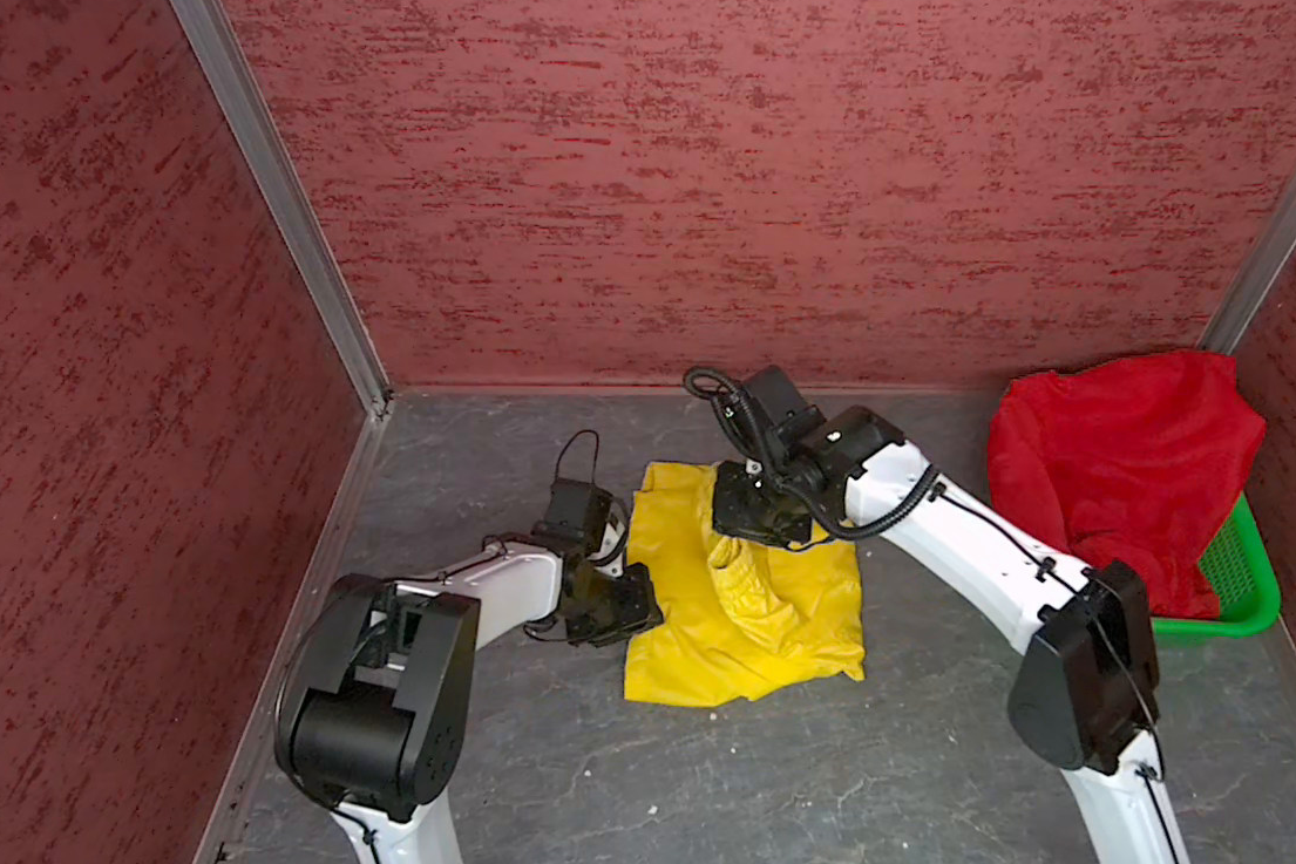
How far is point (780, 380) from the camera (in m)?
0.731
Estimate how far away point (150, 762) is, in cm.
79.9
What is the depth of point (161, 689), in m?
0.818
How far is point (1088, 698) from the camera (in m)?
0.548
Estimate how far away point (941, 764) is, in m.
0.895
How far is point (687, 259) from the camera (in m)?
1.092
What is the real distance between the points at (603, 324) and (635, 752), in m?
0.581
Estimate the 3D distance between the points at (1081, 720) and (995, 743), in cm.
38.0
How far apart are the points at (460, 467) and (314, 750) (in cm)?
69.1
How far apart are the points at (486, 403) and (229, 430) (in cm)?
35.7
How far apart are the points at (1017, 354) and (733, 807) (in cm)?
74.0
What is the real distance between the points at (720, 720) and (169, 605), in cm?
56.4
